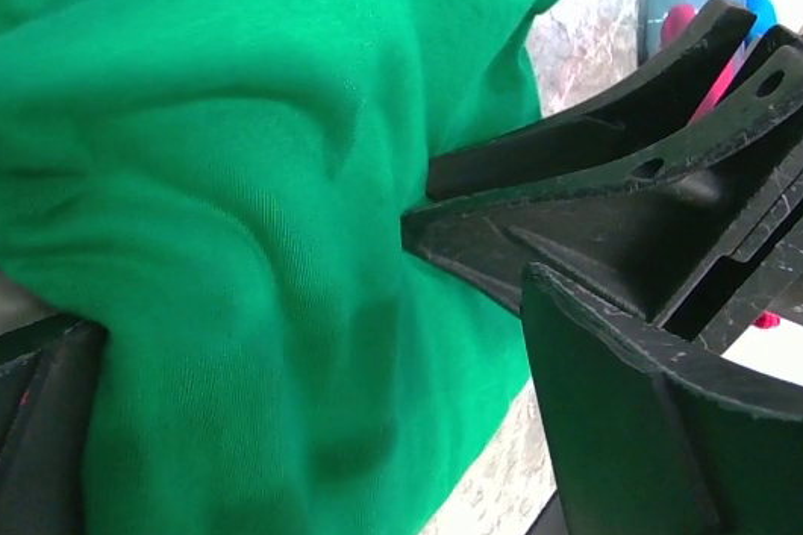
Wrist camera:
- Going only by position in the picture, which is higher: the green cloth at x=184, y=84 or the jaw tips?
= the green cloth at x=184, y=84
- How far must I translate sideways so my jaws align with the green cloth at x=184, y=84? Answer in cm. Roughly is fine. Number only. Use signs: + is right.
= -3
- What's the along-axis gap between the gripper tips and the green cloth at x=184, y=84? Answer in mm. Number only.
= 5
